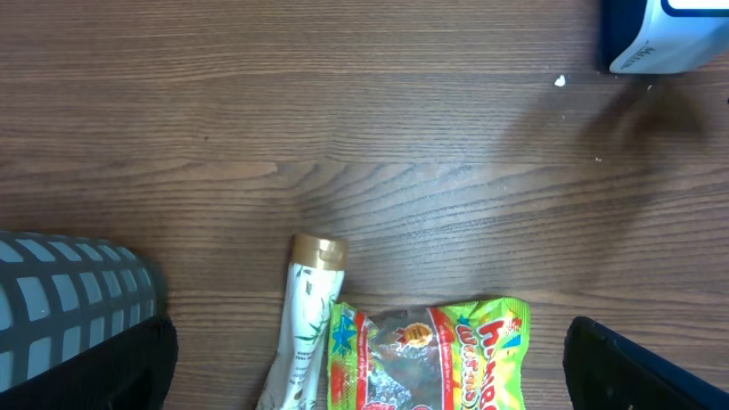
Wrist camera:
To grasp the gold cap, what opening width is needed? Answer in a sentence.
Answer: Side to side, the width of the gold cap is about 27 millimeters.
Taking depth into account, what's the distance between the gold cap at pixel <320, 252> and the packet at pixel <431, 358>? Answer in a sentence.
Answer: The vector from the gold cap at pixel <320, 252> to the packet at pixel <431, 358> has a length of 127 millimeters.
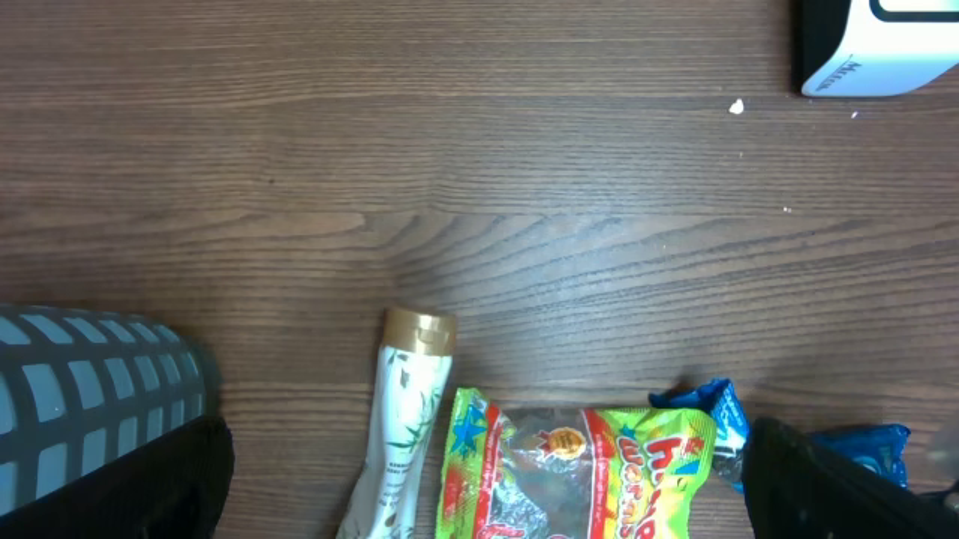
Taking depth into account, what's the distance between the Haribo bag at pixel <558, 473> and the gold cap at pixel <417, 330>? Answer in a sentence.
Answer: The vector from the Haribo bag at pixel <558, 473> to the gold cap at pixel <417, 330> has a length of 127 millimeters.
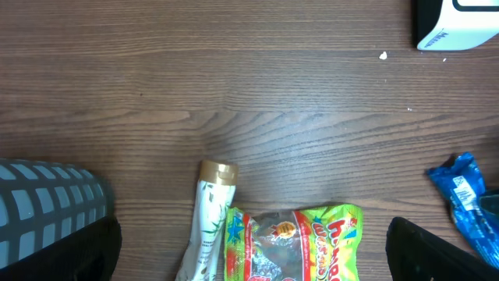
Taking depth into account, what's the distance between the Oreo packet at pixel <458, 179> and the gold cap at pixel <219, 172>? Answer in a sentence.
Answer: The vector from the Oreo packet at pixel <458, 179> to the gold cap at pixel <219, 172> has a length of 311 millimeters.
